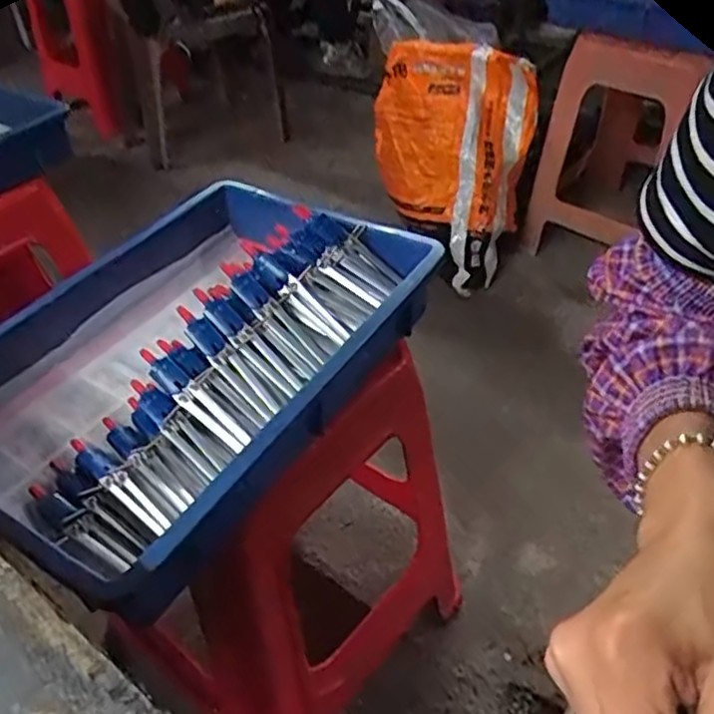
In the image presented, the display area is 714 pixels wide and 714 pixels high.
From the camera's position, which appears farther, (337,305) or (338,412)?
(337,305)

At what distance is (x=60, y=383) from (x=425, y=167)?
3.244 feet

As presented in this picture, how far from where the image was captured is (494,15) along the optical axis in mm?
2203

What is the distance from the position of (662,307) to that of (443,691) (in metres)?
0.680

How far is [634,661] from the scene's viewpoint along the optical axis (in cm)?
21.3

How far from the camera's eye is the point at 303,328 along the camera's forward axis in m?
0.642

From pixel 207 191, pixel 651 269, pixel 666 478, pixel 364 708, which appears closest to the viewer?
pixel 666 478

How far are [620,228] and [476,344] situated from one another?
1.348ft

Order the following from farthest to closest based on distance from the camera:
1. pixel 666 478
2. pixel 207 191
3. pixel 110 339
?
pixel 207 191, pixel 110 339, pixel 666 478

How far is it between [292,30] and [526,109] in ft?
3.290

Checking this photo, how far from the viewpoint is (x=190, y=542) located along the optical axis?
0.449 m

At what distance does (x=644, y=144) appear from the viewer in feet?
5.299

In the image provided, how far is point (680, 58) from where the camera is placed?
1.197 m

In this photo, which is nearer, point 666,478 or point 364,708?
point 666,478

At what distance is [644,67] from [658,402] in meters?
1.087

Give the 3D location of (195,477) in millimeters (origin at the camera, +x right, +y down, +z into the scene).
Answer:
(-128, 96, 554)

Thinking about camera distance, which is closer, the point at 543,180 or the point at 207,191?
the point at 207,191

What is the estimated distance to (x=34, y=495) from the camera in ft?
1.773

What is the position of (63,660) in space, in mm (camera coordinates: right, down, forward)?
(-125, 129, 296)

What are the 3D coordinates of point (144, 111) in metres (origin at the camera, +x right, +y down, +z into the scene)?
(-0.734, -0.848, 2.395)

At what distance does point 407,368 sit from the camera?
0.679 metres

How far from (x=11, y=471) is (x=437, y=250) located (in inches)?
16.39

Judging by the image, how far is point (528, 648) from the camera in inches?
36.77
